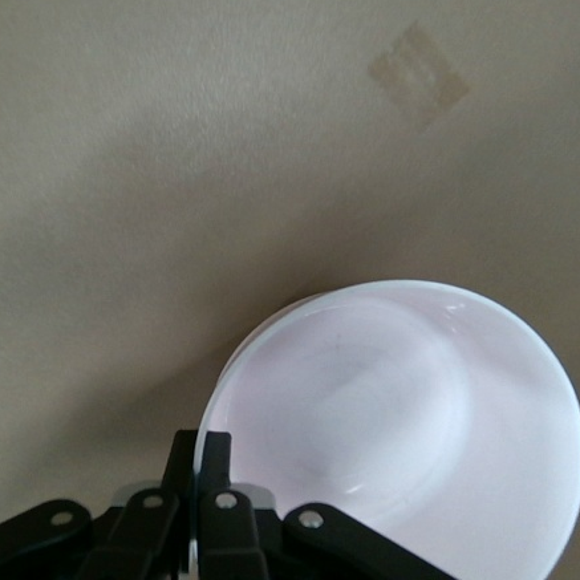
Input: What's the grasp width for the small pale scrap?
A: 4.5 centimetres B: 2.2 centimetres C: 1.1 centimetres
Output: B: 2.2 centimetres
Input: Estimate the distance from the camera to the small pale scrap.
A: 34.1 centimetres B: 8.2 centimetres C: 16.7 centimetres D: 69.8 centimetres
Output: C: 16.7 centimetres
